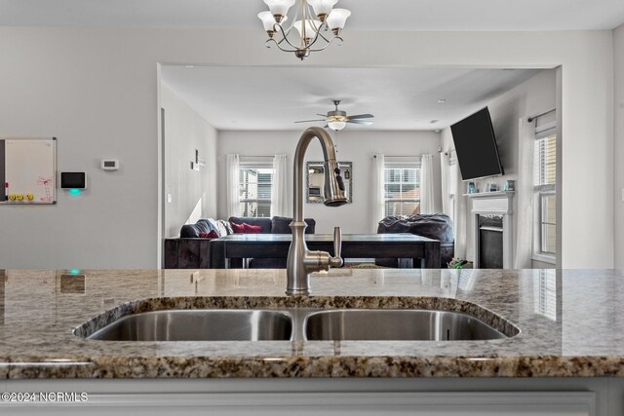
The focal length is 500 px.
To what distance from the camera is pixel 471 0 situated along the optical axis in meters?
3.65

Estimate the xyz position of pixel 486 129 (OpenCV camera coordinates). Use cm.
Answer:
(228, -103, 659)

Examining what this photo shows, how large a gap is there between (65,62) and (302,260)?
398 centimetres

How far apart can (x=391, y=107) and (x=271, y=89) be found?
204 centimetres

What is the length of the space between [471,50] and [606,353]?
404cm

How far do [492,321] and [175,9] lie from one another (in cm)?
366

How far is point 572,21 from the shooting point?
13.4ft

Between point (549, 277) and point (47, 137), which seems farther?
point (47, 137)

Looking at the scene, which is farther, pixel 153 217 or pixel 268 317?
pixel 153 217

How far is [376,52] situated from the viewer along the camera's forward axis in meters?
4.34

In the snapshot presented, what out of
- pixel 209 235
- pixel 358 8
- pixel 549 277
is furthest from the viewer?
pixel 209 235

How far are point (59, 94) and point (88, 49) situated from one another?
1.50 ft

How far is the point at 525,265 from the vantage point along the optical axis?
222 inches

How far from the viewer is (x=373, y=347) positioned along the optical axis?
744mm

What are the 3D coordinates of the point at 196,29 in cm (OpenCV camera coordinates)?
(-99, -153, 430)

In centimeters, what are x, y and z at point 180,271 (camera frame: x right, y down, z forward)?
(-42, 20, 162)

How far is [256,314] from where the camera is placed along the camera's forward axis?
1124 millimetres

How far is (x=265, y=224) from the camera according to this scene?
8.77m

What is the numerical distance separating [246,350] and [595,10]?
4229mm

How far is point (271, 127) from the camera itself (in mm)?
9102

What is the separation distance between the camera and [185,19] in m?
4.10

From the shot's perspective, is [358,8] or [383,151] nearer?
[358,8]

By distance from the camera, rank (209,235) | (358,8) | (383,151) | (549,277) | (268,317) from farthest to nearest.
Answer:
(383,151) → (209,235) → (358,8) → (549,277) → (268,317)
